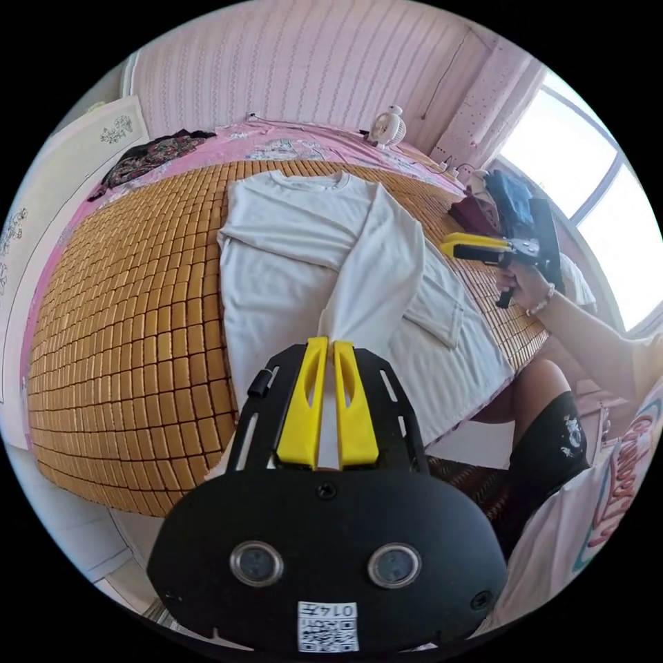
the surface at (445, 314) depth (from camera)	35.6 cm
the surface at (200, 465) camera depth	17.7 cm
straight-line distance the surface at (387, 437) to the surface at (187, 477)	26.8 cm
range the surface at (200, 465) to the surface at (445, 314)	47.8 cm
the surface at (387, 437) z-depth	6.6 cm
